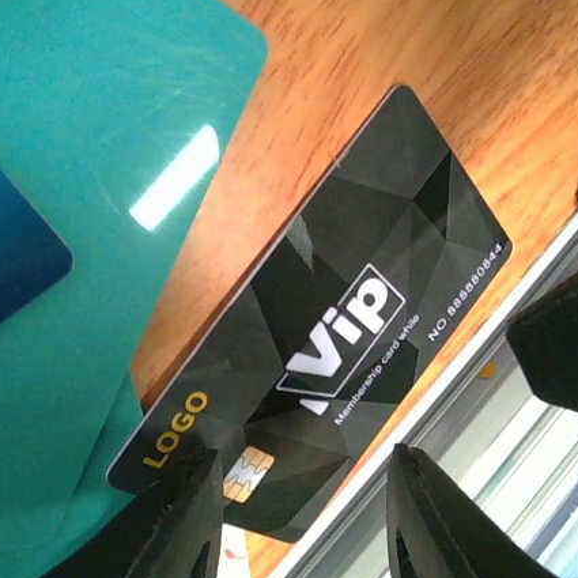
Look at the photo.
[request] Horizontal alignment with the teal card located at (101,80) requires moving which way, left or right? Reply in plain English.
[reply] Confirmed: left.
[request] What's the approach-axis offset to the black VIP card located at (312,358) from the fingertips in inches? Reply in plain English.
[reply] Something like 0.6 inches.
[request] How far back from the lens is the teal card located at (101,80) in inches? Reply in plain English.
[reply] Around 2.6 inches.
